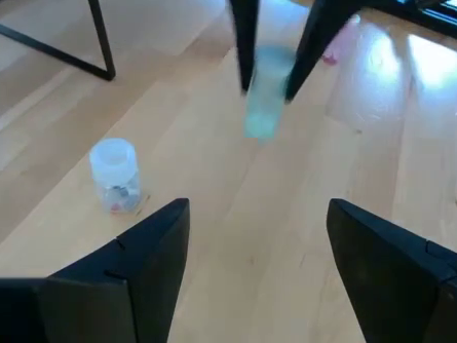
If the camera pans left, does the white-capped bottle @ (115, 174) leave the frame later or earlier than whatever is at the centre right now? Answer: Later
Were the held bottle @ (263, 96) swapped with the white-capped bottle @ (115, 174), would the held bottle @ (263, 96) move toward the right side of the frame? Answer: No
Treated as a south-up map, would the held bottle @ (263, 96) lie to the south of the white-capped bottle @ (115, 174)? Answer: Yes
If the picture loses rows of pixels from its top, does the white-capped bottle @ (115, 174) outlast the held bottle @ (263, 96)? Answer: Yes
